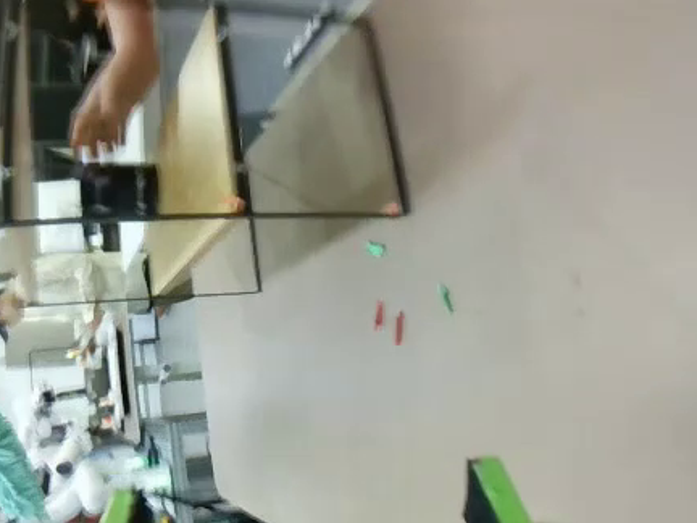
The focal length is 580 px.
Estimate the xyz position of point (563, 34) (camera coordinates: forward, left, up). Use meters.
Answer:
(0.348, -0.144, 0.151)

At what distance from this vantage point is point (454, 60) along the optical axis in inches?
17.64

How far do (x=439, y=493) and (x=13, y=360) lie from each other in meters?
5.538

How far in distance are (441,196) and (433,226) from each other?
0.027m

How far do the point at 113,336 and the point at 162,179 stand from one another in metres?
1.922

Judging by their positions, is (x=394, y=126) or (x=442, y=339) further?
(x=394, y=126)

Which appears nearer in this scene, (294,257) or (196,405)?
(294,257)

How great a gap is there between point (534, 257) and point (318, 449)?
423 millimetres

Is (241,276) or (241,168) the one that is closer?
(241,168)

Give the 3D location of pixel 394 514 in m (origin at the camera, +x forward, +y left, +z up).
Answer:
(0.547, -0.050, -0.253)

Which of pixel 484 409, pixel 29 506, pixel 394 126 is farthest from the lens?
pixel 29 506

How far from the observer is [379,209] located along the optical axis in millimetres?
559

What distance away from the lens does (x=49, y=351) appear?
5.093 metres

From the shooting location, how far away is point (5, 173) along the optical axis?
36.2cm

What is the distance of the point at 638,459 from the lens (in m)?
0.310

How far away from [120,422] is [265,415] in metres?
1.808

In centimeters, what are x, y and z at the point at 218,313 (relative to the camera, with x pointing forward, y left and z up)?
(104.7, 23.9, -9.6)

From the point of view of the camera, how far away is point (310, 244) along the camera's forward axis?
2.297ft

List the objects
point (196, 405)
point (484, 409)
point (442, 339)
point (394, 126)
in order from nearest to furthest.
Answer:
point (484, 409), point (442, 339), point (394, 126), point (196, 405)

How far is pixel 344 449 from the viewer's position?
0.637 metres

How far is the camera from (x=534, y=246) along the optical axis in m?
0.389

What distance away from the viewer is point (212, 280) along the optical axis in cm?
107.3

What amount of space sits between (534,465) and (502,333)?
0.100 m
